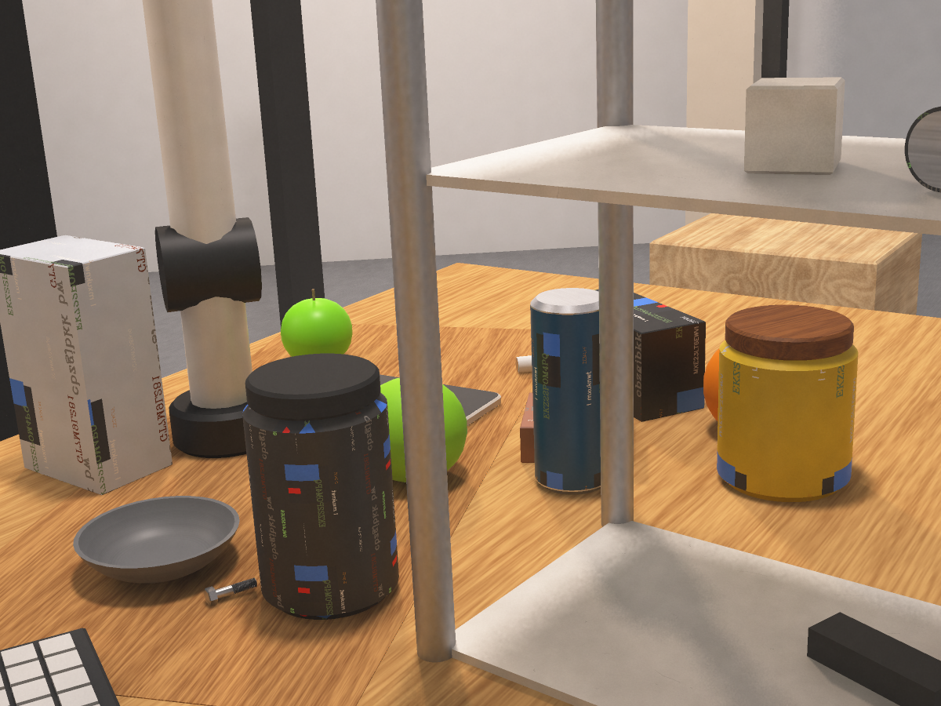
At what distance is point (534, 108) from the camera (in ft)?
14.01

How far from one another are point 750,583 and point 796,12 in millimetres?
3906

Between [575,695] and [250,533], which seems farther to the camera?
[250,533]

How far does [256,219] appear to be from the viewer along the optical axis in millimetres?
4316

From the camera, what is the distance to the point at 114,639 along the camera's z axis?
671 millimetres

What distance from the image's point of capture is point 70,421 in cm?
85.7

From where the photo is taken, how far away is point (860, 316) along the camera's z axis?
3.934 ft

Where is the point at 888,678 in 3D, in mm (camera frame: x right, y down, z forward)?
(199, 155, 577)

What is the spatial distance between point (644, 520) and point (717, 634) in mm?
151

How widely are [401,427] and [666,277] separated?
4.526ft

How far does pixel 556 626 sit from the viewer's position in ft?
2.15

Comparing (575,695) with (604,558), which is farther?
(604,558)

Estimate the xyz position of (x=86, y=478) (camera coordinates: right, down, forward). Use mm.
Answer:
(-274, 90, 865)

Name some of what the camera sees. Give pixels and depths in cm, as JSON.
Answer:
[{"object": "bolt", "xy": [227, 591], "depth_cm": 70.6}]

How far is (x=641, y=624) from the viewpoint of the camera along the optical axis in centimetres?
65.4

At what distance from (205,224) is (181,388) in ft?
0.80

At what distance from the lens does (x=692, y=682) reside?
1.970 ft

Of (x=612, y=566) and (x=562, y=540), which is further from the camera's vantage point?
(x=562, y=540)
